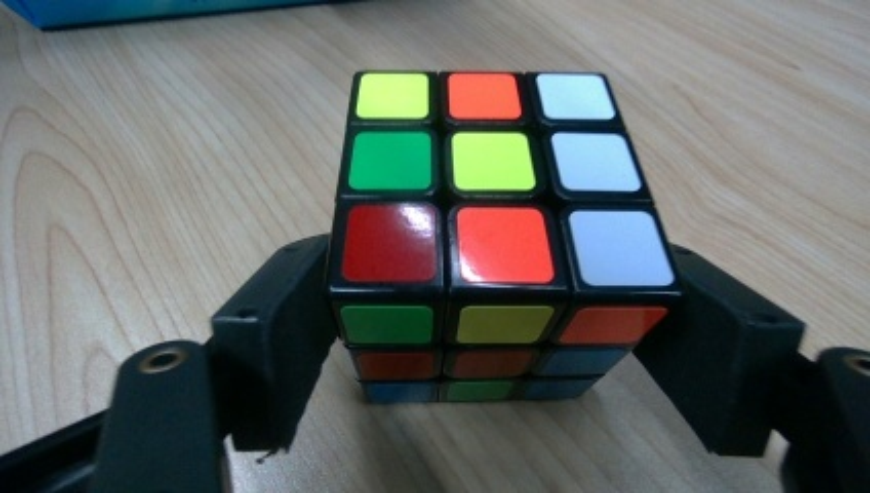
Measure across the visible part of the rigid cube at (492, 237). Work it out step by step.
Physical size ≈ 4.7 cm
Opposite edges: (331, 237), (663, 237)
Size in the image = 663 - 331 = 332 px
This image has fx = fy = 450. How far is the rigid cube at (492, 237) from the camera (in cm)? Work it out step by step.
Distance from the camera = focal length · physical size / size in the image = 450 · 4.7 / 332 = 6.4 cm
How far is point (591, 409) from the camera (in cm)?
11.1
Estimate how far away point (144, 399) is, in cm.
5.3
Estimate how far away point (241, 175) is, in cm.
15.2
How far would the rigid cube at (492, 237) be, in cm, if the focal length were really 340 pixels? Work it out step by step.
Distance from the camera = focal length · physical size / size in the image = 340 · 4.7 / 332 = 4.8 cm
